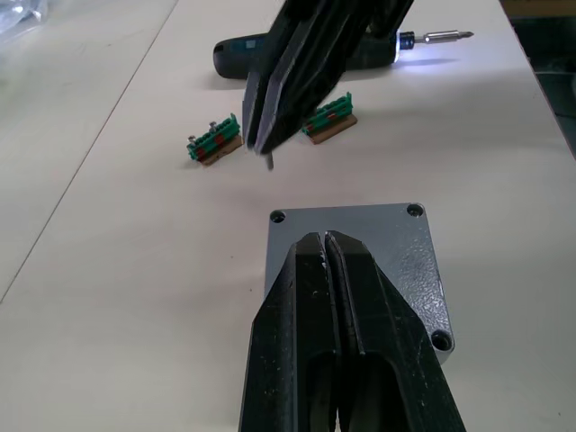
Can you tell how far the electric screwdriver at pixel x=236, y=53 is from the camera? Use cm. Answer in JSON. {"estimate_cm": 33.0}
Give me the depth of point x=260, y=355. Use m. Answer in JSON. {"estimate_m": 0.060}
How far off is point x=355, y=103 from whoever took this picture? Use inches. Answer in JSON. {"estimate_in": 12.3}
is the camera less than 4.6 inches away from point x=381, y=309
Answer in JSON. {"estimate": true}
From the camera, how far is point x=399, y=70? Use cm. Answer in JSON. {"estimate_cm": 32.8}
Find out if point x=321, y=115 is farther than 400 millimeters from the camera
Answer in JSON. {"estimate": false}
